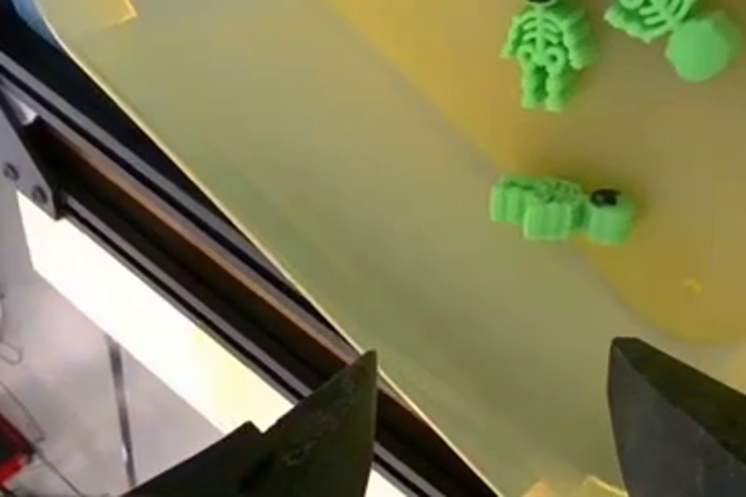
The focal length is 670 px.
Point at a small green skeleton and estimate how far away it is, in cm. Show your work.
Position in the image: (551, 46)
Endpoints: (509, 35), (588, 23)
Size in the image = sqrt((588 - 509)^2 + (35 - 23)^2) = 80 px
Real size: about 1.7 cm
Distance from the camera = focal length * real size / size in the image = 670 * 1.7 / 80 = 14.2 cm
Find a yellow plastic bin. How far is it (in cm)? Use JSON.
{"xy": [282, 15], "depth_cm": 18.0}
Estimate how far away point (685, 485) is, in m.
0.08
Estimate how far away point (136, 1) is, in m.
0.16
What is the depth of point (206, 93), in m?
0.16
